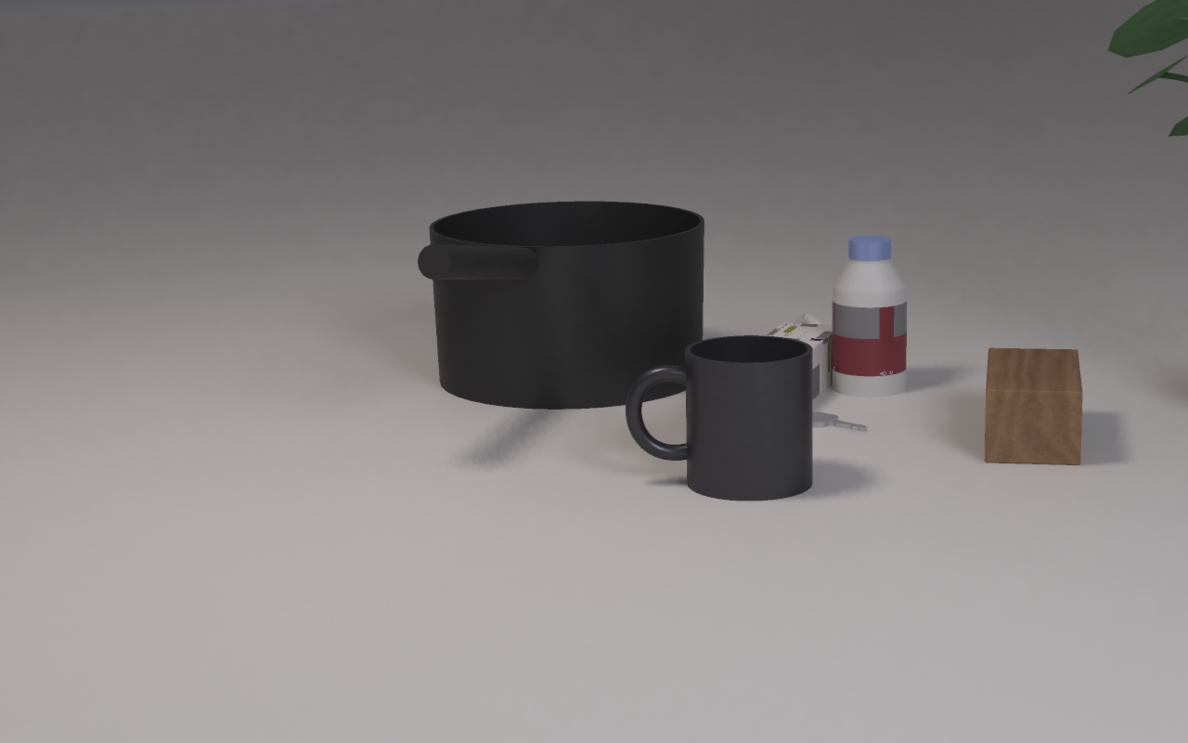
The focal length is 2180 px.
At what distance from the camera does the block at (x=1033, y=407) appear? Measure in feet. Just the number.
4.4

How far is the key at (x=833, y=421) from where the picture was taken? Measure in feet. Just the number.
4.8

Measure the straight-line distance from the pot at (x=564, y=300) to the block at (x=1033, y=407). Measure in feet. Just the number.
1.1

is the pot at (x=564, y=300) closer than 8 ft to the camera
Yes.

Now find how far the mug at (x=739, y=417) is from the key at (x=833, y=421). Measure in feet. Just the number.
0.6

How far does the mug at (x=739, y=417) lie from the point of view of this shot? Measure in feet. Just the number.
4.2

